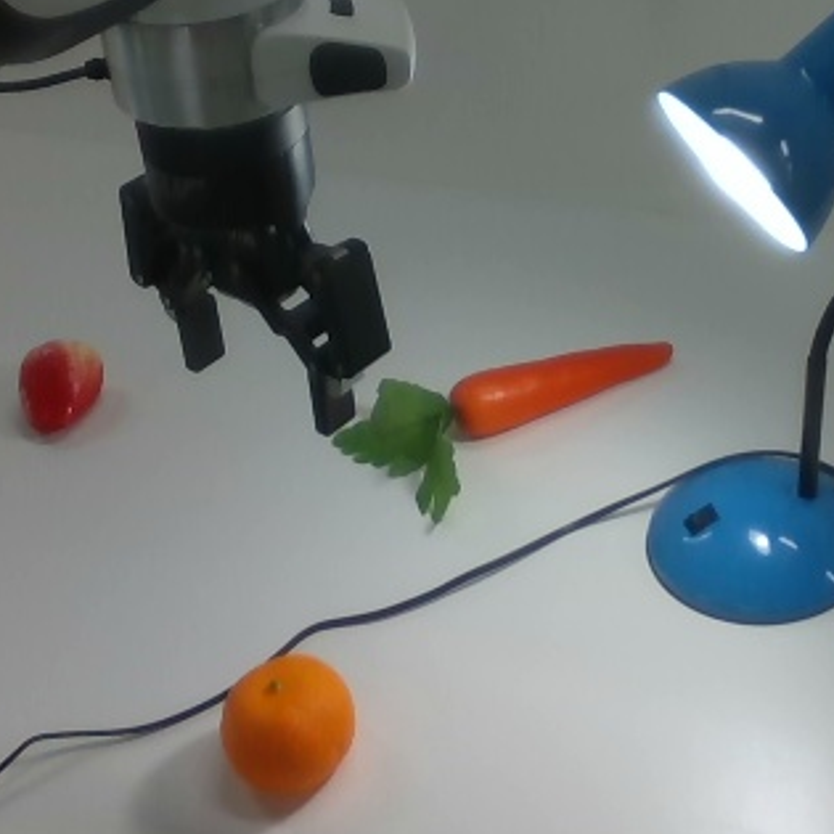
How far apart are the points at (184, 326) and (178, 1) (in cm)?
21.1
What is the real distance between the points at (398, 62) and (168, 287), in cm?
18.9
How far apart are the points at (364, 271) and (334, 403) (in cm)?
7.3
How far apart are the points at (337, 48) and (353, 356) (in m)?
0.14
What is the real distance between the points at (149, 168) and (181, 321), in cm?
11.7
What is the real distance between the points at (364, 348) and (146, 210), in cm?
13.2
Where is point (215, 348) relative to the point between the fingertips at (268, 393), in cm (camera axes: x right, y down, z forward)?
-3.0, -2.1, 2.5
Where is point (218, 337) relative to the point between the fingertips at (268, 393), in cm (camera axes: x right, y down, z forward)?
-2.8, -2.6, 2.4
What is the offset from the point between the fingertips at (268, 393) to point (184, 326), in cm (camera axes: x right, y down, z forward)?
-4.2, -3.2, 0.2
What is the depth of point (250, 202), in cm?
69.0
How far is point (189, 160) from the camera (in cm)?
67.9
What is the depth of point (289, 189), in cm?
70.0
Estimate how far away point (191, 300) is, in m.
0.79
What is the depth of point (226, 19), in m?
0.64
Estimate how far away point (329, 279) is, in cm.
69.1
